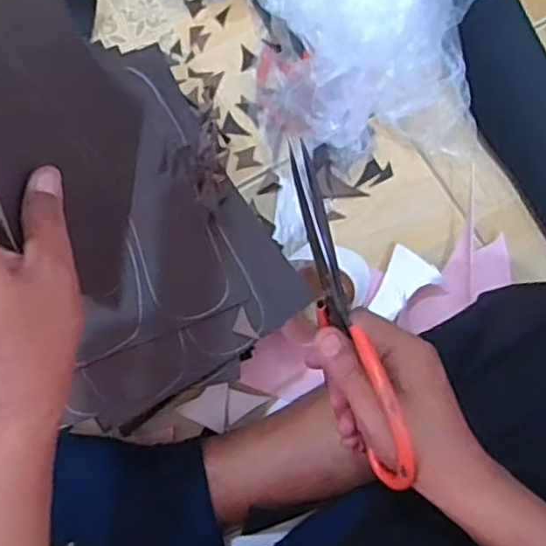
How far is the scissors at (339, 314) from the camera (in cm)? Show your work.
Edges: (289, 140), (411, 486)
True size parallel to the image plane ≈ 22.0 cm
Size in pixels = √((411 − 289)² + (486 − 140)²) = 367 px
Focal length ≈ 660 px
Depth = focal length × true size / size in pixels = 660 × 22.0 / 367 = 39.6 cm
